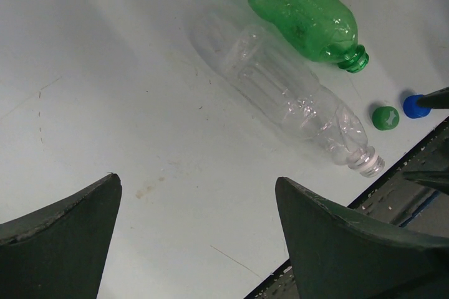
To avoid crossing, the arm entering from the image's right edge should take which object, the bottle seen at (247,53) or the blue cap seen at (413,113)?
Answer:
the blue cap
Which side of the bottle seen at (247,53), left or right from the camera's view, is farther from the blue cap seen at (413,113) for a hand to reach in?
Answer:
left
